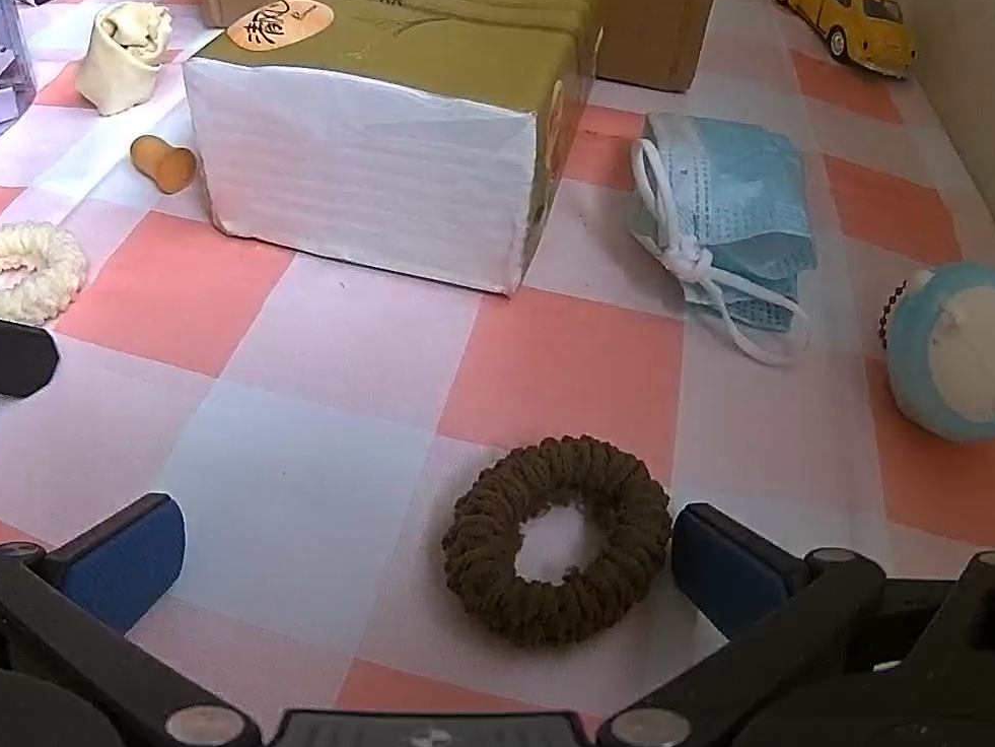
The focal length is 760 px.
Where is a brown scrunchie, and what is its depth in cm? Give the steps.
Position in the image: (554, 556)
Endpoints: (474, 616), (641, 463)
Span in the image = sqrt((641 - 474)^2 + (616 - 463)^2) = 226 px
Real span ≈ 4.3 cm
Depth = focal length * real span / span in the image = 760 * 4.3 / 226 = 14.5 cm
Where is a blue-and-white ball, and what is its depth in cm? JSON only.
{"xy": [970, 353], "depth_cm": 14.6}
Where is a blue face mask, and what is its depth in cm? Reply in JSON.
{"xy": [736, 206], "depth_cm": 18.8}
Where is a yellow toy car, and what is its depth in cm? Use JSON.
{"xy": [853, 18], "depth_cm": 33.0}
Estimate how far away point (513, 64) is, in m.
0.18
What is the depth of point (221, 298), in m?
0.20
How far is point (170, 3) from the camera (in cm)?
36.8
